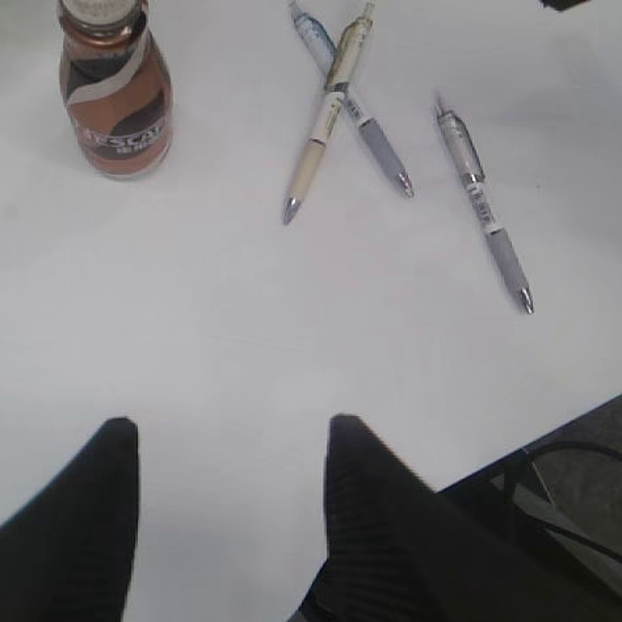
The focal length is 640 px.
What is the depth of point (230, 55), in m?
0.426
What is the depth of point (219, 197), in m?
0.409
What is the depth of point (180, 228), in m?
0.404
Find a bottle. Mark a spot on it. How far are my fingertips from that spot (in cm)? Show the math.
Where the fingertips would meet: pixel (233, 463), depth ≈ 12.0 cm
Bottle: pixel (113, 71), depth ≈ 29.5 cm
Ahead = object depth − fingertip depth = 29.5 − 12.0 = 17.5 cm
Right of the fingertips ≈ -5.1 cm
Down from the fingertips ≈ -13.3 cm
Straight-line distance = √(ahead² + right² + down²) = √(17.5² + (-5.1)² + (-13.3)²) = 22.6 cm
